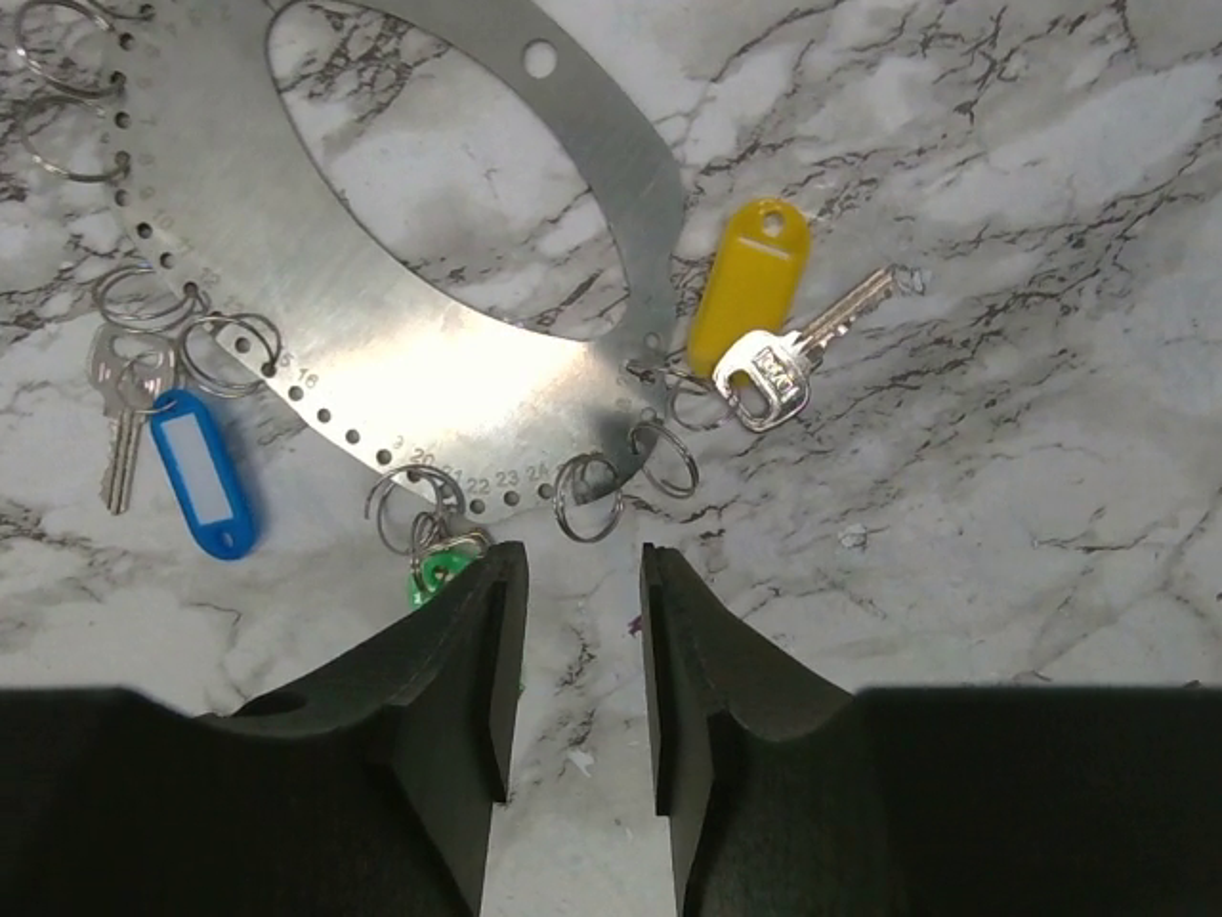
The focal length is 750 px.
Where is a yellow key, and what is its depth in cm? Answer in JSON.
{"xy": [766, 243], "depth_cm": 18.8}
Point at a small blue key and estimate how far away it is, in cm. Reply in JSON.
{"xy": [188, 440], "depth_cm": 20.2}
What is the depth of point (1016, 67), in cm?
18.2
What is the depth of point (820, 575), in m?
0.206
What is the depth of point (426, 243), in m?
0.196
